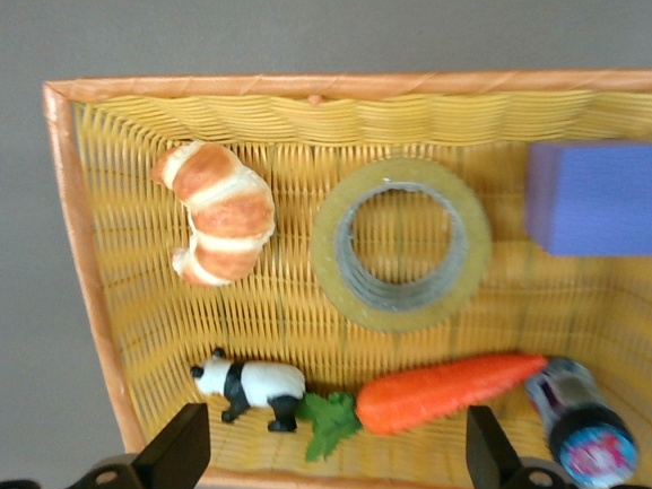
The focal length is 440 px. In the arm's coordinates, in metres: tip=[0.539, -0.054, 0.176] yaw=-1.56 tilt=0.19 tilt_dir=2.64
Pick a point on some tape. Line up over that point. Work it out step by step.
Tape: pixel (377, 305)
Going straight down, the gripper lands at: (367, 313)
Error right in the image ≈ 0.007 m
Error up in the image ≈ 0.004 m
Image right, in the arm's axes = (cos(yaw), sin(yaw)) = (cos(-1.56), sin(-1.56)) = (0.011, -1.000)
Image up, in the arm's axes = (-sin(yaw), cos(yaw)) = (1.000, 0.011)
Move = error right × image right + error up × image up = 0.007 × (0.011, -1.000) + 0.004 × (1.000, 0.011) = (0.004, -0.007) m
Target = tip + move = (0.539, -0.054) + (0.004, -0.007) = (0.543, -0.061) m
Distance to move = √(0.004² + (-0.007)²) = 0.008 m
Lined up before moving (within 0.02 m)? 0.008 < 0.02, so yes
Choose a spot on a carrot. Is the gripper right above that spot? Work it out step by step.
Carrot: pixel (400, 401)
Going straight down, the gripper lands at: (367, 313)
Error right in the image ≈ 0.021 m
Error up in the image ≈ -0.077 m
Image right, in the arm's axes = (cos(yaw), sin(yaw)) = (cos(-1.56), sin(-1.56)) = (0.011, -1.000)
Image up, in the arm's axes = (-sin(yaw), cos(yaw)) = (1.000, 0.011)
Move = error right × image right + error up × image up = 0.021 × (0.011, -1.000) + (-0.077) × (1.000, 0.011) = (-0.077, -0.022) m
Target = tip + move = (0.539, -0.054) + (-0.077, -0.022) = (0.462, -0.076) m
Distance to move = √((-0.077)² + (-0.022)²) = 0.080 m
Lined up (within 0.02 m)? 0.080 ≥ 0.02, so no
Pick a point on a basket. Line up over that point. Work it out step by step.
Basket: pixel (641, 317)
Going straight down, the gripper lands at: (367, 313)
Error right in the image ≈ 0.185 m
Error up in the image ≈ -0.011 m
Image right, in the arm's axes = (cos(yaw), sin(yaw)) = (cos(-1.56), sin(-1.56)) = (0.011, -1.000)
Image up, in the arm's axes = (-sin(yaw), cos(yaw)) = (1.000, 0.011)
Move = error right × image right + error up × image up = 0.185 × (0.011, -1.000) + (-0.011) × (1.000, 0.011) = (-0.009, -0.185) m
Target = tip + move = (0.539, -0.054) + (-0.009, -0.185) = (0.530, -0.239) m
Distance to move = √((-0.009)² + (-0.185)²) = 0.185 m
Lined up before moving (within 0.02 m)? 0.185 ≥ 0.02, so no
